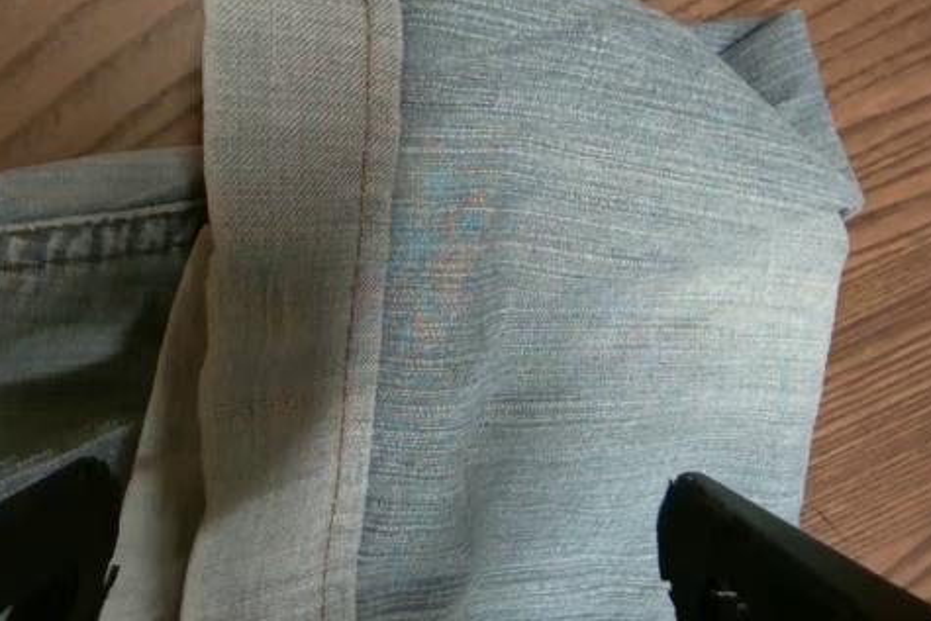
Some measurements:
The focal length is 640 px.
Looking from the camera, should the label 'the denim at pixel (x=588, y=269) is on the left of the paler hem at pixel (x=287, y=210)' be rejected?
yes
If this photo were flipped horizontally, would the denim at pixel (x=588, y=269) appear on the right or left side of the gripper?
left
